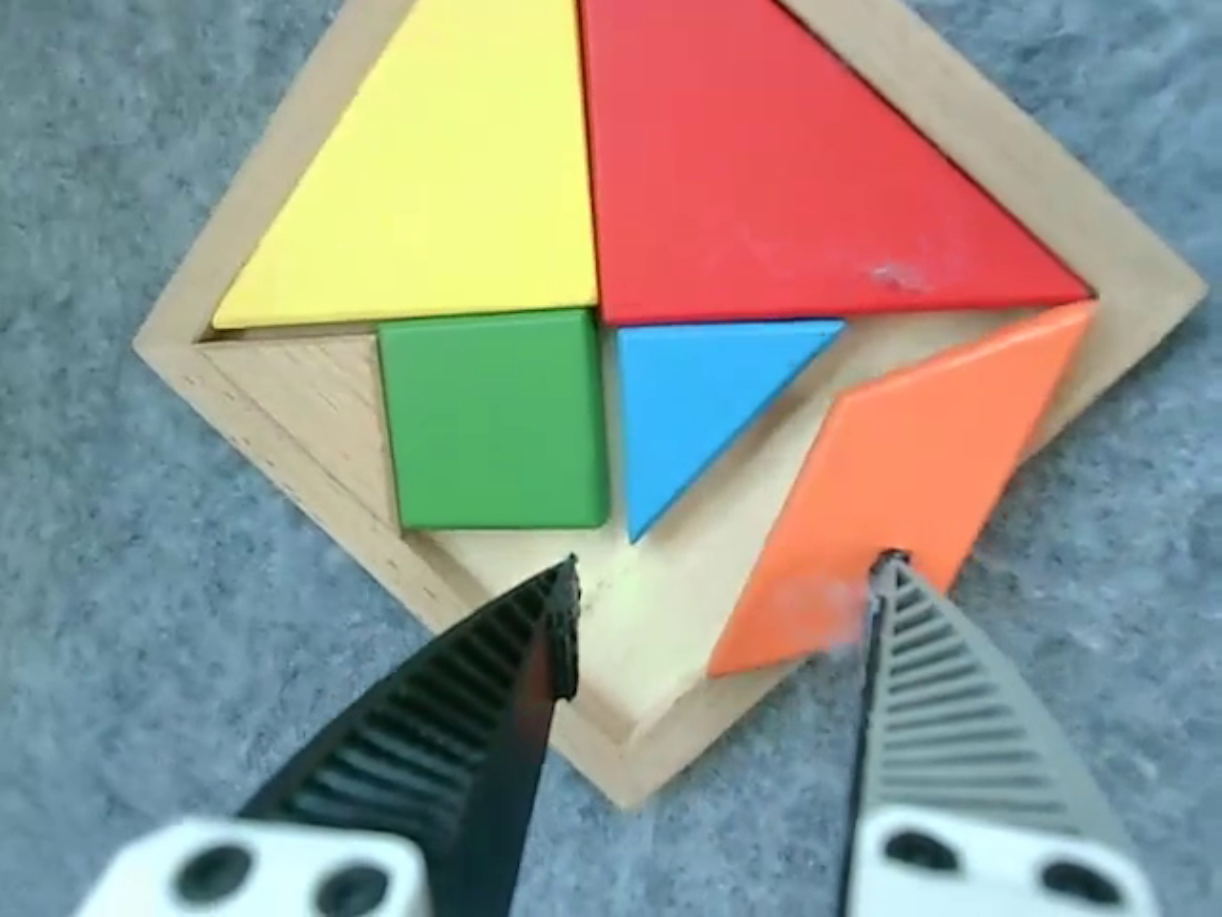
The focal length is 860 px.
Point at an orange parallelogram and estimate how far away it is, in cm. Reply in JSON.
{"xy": [907, 488], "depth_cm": 12.3}
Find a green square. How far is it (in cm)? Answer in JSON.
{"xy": [499, 423], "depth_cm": 13.9}
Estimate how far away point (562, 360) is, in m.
0.13
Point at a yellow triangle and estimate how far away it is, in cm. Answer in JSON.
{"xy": [449, 191], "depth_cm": 13.3}
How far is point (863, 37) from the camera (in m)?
0.12
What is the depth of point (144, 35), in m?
0.15
